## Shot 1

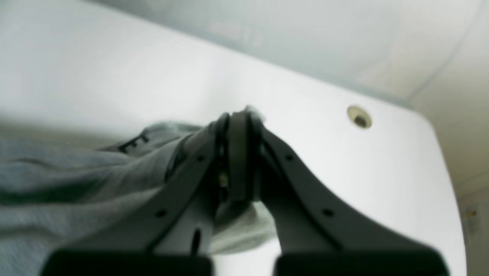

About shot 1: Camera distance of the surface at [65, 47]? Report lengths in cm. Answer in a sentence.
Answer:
It's about 39.6 cm away.
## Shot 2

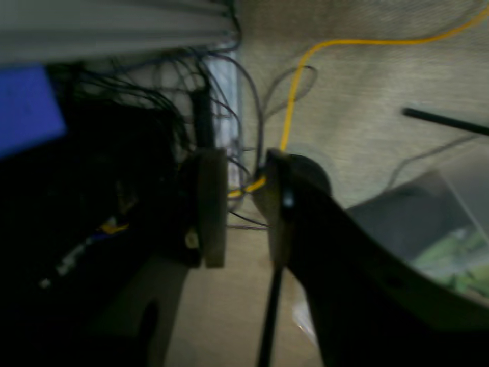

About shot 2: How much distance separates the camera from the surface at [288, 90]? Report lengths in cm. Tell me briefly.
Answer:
Roughly 63.8 cm from the viewpoint.
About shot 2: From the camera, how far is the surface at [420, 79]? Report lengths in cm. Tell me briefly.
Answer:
56.5 cm.
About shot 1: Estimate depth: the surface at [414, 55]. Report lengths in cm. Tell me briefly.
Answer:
50.7 cm.
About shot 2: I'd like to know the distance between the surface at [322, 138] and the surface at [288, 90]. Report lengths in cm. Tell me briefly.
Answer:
roughly 13.9 cm
